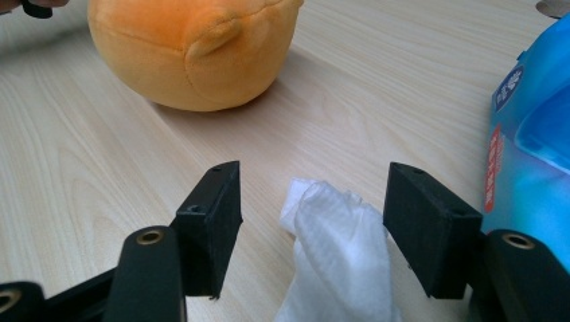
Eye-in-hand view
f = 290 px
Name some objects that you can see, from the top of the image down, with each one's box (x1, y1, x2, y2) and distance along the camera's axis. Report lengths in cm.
1. orange plush toy: [89, 0, 302, 111]; 16.8 cm
2. blue plastic wipes package: [483, 15, 570, 272]; 11.9 cm
3. black plastic object: [171, 161, 243, 298]; 8.6 cm
4. black plastic object: [384, 162, 483, 299]; 9.0 cm
5. white tissue: [274, 178, 401, 322]; 12.2 cm
6. black plastic object: [104, 227, 187, 322]; 6.3 cm
7. black plastic object: [44, 268, 116, 322]; 7.5 cm

